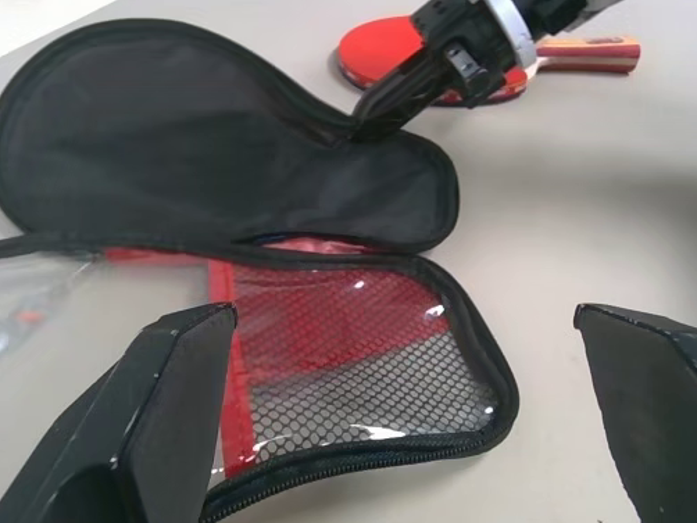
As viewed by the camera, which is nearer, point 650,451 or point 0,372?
point 650,451

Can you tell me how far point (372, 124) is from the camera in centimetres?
34.7

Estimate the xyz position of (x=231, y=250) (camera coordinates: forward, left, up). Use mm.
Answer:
(280, 61, 5)

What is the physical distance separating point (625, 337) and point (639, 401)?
0.011 metres

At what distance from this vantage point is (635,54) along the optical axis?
44.2cm

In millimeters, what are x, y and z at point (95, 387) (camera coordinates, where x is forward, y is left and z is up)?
(69, 32, -16)

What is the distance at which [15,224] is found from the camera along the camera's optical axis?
0.297 metres

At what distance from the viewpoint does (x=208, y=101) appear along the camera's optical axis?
0.364 m

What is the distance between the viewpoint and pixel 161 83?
360mm

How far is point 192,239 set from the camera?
0.294m

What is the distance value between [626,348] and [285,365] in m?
0.164

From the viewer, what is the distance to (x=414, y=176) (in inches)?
13.42

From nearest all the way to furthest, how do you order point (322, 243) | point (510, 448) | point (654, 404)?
point (654, 404) < point (510, 448) < point (322, 243)

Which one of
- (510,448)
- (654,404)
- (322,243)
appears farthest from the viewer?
(322,243)

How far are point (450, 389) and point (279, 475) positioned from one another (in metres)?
0.083

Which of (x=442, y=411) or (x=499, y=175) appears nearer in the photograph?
(x=442, y=411)

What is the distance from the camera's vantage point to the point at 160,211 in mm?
310

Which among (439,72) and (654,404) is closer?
(654,404)

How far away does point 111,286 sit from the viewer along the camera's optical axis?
0.276 m

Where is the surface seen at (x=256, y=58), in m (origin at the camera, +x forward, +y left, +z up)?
(0.378, 0.064, 0.139)

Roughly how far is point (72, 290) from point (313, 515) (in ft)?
0.550

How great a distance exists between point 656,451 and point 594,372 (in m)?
0.023

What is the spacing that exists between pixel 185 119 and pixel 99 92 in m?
0.055
